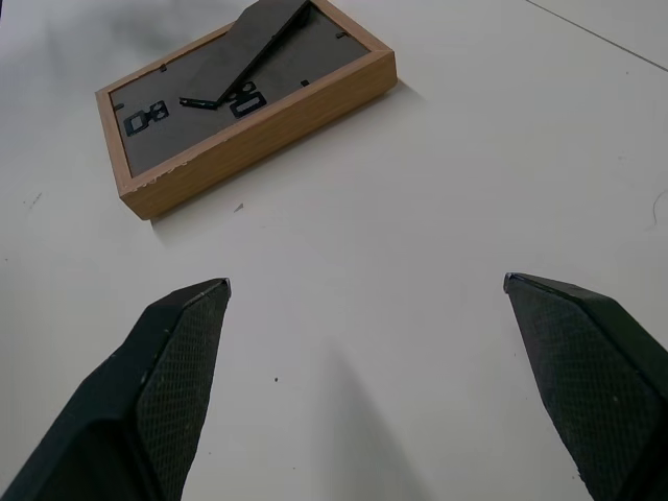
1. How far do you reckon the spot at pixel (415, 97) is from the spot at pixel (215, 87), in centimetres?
11.6 centimetres
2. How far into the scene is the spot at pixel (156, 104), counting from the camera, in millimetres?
255 millimetres
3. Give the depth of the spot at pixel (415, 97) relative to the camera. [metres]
0.232 metres
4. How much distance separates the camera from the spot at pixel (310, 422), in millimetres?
149 millimetres
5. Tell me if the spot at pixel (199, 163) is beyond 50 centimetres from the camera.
no
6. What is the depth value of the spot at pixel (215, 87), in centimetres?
24.1 centimetres
